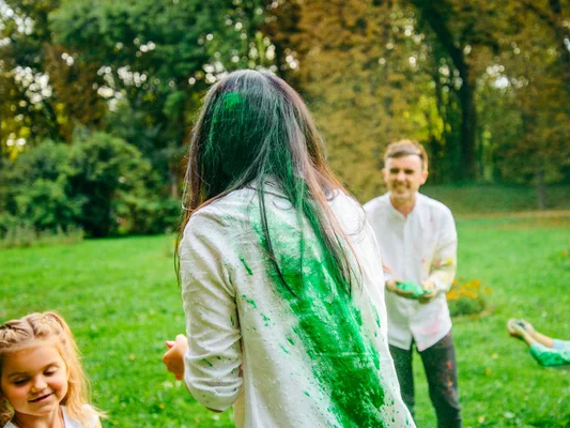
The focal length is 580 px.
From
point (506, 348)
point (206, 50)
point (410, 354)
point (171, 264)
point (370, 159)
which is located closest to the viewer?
point (410, 354)

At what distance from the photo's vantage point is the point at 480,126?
115ft

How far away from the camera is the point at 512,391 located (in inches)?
200

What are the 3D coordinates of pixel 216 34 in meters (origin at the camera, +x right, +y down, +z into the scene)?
(-2.98, -7.81, 25.31)

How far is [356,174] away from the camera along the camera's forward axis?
2143 centimetres

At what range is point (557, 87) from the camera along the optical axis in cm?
2121

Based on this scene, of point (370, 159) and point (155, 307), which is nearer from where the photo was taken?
point (155, 307)

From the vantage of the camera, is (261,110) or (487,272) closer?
(261,110)

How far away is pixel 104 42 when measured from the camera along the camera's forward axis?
27.4m

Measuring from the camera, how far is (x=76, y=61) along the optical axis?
29.5 m

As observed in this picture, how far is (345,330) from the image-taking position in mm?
1523

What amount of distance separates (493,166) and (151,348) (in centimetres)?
3224

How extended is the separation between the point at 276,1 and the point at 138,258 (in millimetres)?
15904

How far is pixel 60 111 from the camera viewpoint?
1309 inches

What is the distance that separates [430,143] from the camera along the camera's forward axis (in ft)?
118

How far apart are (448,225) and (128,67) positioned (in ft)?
93.5

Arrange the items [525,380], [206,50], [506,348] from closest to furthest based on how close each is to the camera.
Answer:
[525,380] < [506,348] < [206,50]

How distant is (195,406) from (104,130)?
2537cm

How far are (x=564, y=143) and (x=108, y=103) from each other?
73.0 feet

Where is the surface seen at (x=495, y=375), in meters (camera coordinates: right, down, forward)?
(2.03, 1.55, 5.54)

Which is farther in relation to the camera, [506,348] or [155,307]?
[155,307]

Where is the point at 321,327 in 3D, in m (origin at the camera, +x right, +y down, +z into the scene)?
(0.09, 0.30, 1.50)

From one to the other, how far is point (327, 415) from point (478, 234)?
677 inches
